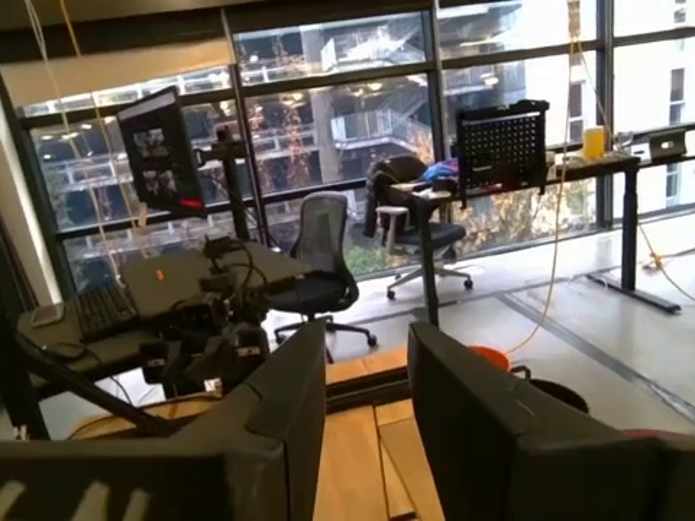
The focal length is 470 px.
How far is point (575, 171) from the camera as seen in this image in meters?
2.66

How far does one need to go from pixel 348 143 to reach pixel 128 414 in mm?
3330

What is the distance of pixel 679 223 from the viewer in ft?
14.94

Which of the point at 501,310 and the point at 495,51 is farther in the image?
the point at 495,51

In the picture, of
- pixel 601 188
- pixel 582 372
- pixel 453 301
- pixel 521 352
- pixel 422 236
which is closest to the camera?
pixel 582 372

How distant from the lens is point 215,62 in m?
3.41

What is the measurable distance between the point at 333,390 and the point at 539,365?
75.69 inches

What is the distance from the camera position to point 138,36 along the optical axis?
325.7 centimetres

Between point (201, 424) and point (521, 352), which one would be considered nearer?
point (201, 424)

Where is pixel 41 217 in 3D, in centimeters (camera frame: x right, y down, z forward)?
(-227.4, -31.7, 336.9)

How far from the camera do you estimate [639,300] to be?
310.0cm

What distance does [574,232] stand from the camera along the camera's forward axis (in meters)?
4.45

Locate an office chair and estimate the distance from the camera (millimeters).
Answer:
(322,238), 3114 millimeters

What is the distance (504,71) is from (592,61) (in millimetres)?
844

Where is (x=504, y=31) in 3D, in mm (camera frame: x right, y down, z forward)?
(1287, -1887, 3907)

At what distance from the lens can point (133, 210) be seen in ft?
11.59

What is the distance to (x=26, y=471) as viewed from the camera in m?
0.03

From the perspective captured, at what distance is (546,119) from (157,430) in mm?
2344
